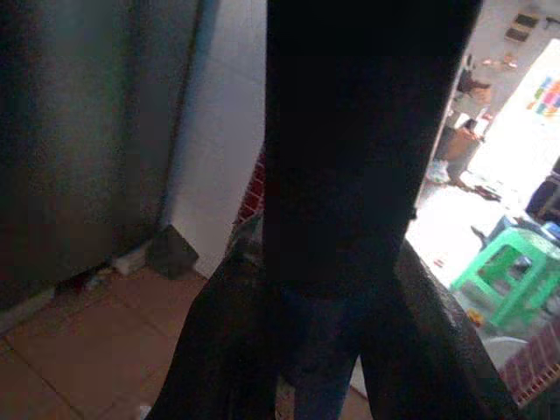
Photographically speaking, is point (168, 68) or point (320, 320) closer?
point (320, 320)

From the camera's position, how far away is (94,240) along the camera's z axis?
989 mm

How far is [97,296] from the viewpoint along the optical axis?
104.5 cm

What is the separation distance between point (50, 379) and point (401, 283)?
1035 mm

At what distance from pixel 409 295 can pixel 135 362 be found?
3.357 ft

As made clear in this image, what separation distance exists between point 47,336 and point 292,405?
105.7cm

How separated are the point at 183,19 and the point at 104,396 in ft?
3.094

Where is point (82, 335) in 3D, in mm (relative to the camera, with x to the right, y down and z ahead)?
(-516, 338, 935)

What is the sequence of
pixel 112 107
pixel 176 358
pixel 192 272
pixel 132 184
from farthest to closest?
pixel 192 272
pixel 132 184
pixel 112 107
pixel 176 358

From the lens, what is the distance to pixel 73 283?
1.049m

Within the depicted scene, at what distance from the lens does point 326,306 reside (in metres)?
0.063

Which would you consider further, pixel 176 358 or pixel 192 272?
pixel 192 272

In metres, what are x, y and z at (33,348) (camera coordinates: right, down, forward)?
(-0.602, 0.348, 0.877)

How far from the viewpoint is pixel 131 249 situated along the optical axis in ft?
3.819

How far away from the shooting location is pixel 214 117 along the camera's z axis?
41.48 inches

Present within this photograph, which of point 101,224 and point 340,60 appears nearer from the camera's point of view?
point 340,60

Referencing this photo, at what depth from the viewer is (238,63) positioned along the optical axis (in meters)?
0.968

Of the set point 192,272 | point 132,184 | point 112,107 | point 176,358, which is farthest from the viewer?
point 192,272

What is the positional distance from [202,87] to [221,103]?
8.3 cm

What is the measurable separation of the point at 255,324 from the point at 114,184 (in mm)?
996

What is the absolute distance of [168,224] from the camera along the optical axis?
4.239ft

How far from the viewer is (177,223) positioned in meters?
1.272

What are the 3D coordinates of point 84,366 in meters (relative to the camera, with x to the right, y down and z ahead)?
(-0.482, 0.394, 0.881)
